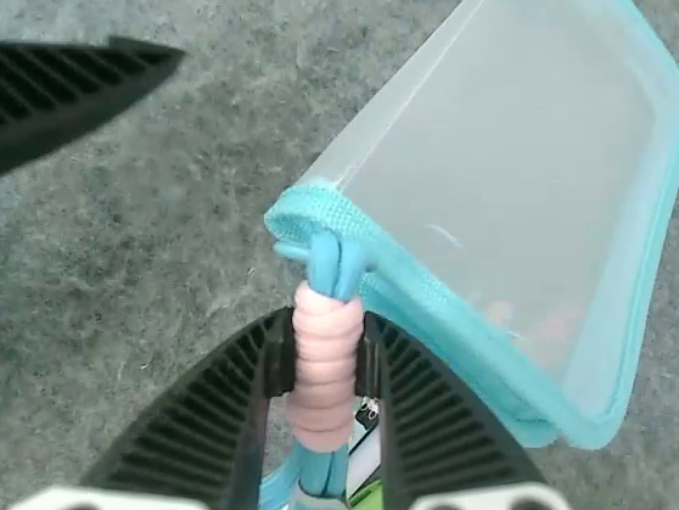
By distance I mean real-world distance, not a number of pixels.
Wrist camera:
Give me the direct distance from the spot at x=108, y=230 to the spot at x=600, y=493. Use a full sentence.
The Euclidean distance from the spot at x=108, y=230 to the spot at x=600, y=493 measures 25.7 cm.

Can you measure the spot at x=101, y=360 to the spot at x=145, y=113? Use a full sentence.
In the real scene, the spot at x=101, y=360 and the spot at x=145, y=113 are separated by 10.8 cm, point to point.

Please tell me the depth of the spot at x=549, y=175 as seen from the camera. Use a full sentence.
The distance from the camera to the spot at x=549, y=175 is 26.6 cm.

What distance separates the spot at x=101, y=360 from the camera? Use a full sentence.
In this image, the depth of the spot at x=101, y=360 is roughly 23.9 cm.

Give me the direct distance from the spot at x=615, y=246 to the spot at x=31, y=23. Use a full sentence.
The segment joining the spot at x=615, y=246 and the spot at x=31, y=23 has a length of 30.3 cm.

